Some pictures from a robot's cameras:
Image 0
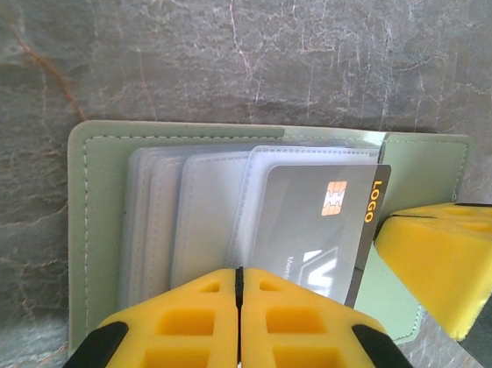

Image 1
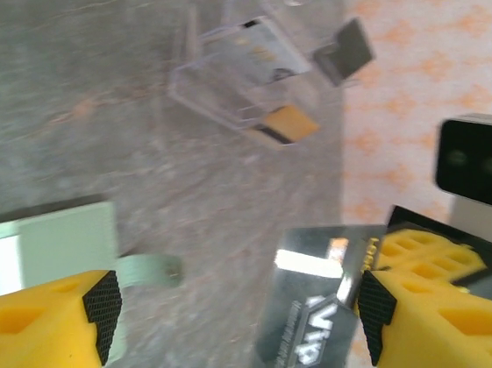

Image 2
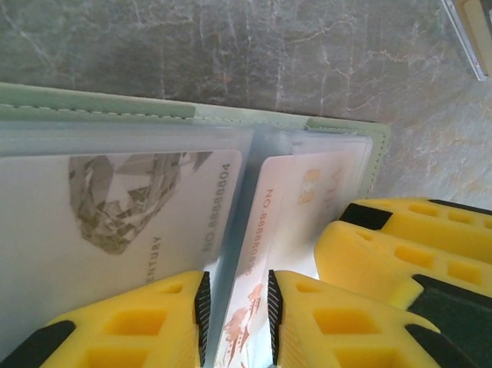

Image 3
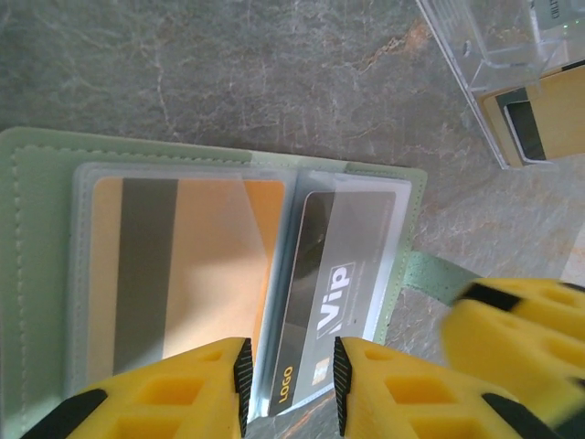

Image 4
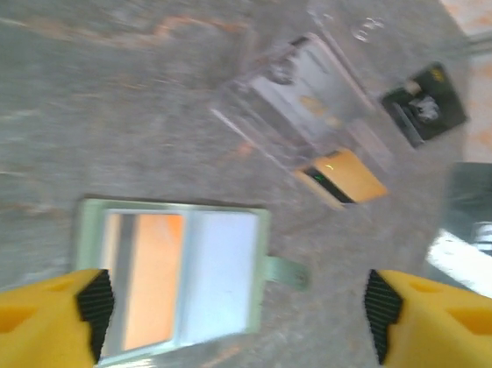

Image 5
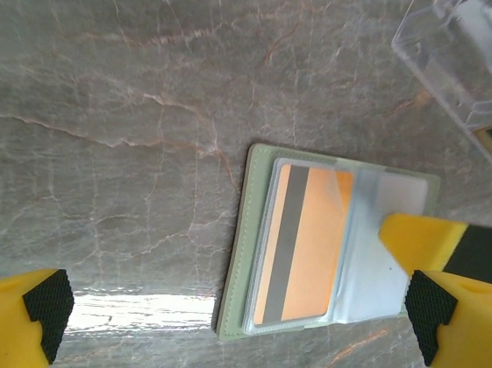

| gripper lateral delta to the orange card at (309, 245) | 1.6 inches right. |
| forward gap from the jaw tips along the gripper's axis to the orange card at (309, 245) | 3.3 inches. |
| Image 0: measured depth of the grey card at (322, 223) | 4.3 inches. |
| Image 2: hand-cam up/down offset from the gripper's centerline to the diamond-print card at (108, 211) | 1.4 inches up. |
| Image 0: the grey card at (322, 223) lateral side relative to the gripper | Right. |
